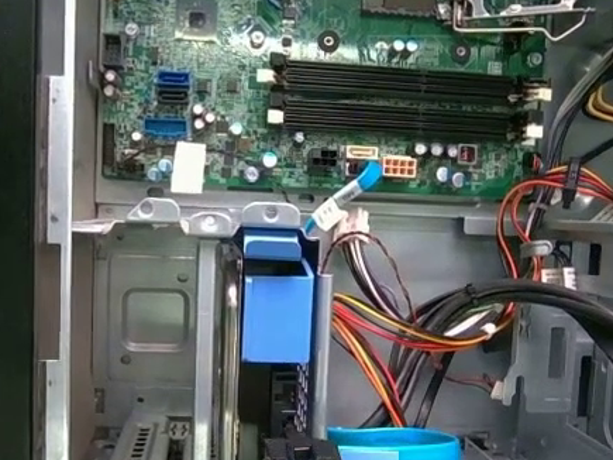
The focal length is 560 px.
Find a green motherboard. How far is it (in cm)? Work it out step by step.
Pixel: (233, 0)
Edges: (101, 39), (542, 51)
Span in pixels = √((542 - 101)² + (51 - 39)²) = 441 px
Real span ≈ 24.2 cm
Depth = focal length × real span / span in pixels = 560 × 24.2 / 441 = 30.7 cm
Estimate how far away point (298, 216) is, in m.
0.16
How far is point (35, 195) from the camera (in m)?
0.14
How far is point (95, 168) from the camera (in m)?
0.30
